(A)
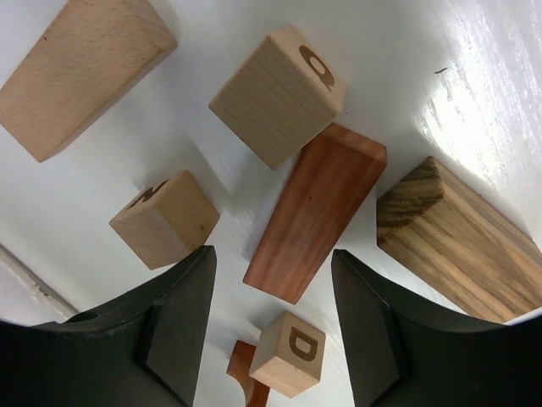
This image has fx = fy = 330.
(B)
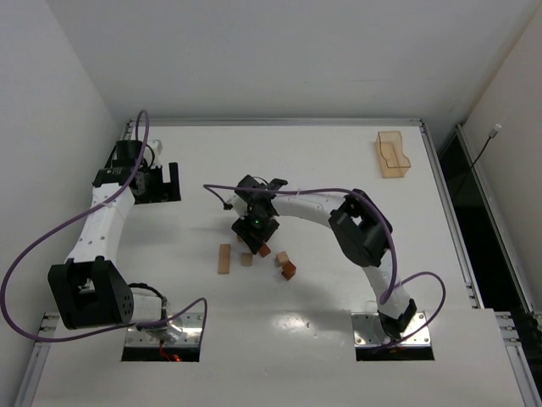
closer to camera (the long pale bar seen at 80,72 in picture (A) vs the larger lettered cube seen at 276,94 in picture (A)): the larger lettered cube
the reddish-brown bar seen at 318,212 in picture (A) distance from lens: 13.3 cm
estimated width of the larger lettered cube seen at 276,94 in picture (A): 3.7 cm
